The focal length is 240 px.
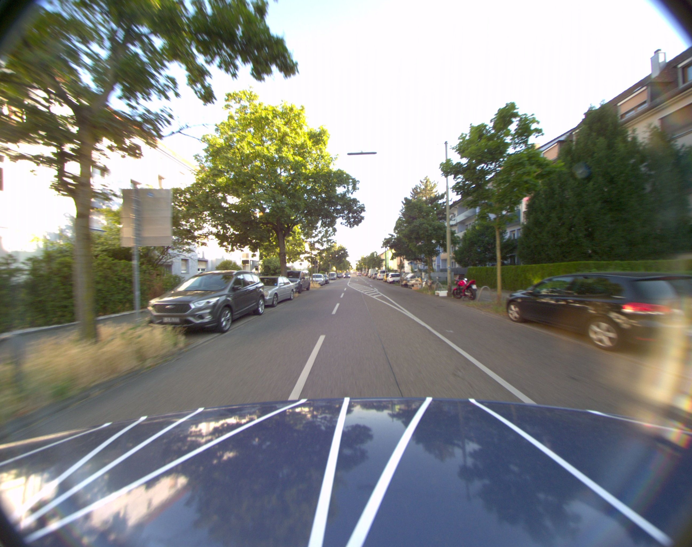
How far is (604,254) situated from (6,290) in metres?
22.3

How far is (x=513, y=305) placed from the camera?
742cm

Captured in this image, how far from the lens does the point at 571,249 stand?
1290cm

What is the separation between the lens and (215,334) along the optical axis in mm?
6238

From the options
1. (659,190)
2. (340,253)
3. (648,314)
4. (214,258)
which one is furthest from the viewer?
(340,253)

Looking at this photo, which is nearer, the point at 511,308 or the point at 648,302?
the point at 648,302

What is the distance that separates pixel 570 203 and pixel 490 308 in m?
7.96

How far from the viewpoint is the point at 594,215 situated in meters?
11.8

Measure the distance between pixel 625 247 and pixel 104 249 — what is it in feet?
86.0

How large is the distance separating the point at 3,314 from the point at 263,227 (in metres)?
12.2

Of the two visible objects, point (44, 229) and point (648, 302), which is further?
point (44, 229)

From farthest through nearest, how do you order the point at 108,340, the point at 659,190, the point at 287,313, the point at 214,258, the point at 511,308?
the point at 214,258 > the point at 659,190 > the point at 287,313 > the point at 511,308 > the point at 108,340

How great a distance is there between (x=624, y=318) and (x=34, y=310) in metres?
14.1

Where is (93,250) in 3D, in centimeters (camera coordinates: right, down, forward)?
(-1252, -127, 1197)

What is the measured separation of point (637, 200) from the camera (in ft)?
37.4

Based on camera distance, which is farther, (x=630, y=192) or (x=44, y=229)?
(x=44, y=229)

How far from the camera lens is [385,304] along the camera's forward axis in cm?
1185

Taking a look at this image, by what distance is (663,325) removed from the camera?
3.97 meters

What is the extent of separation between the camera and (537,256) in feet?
47.9

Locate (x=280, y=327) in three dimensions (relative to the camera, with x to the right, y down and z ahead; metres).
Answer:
(-2.11, 1.61, 7.67)

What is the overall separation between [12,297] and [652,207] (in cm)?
2375

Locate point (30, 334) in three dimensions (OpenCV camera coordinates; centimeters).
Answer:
(-889, 163, 682)

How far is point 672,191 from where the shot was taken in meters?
11.0
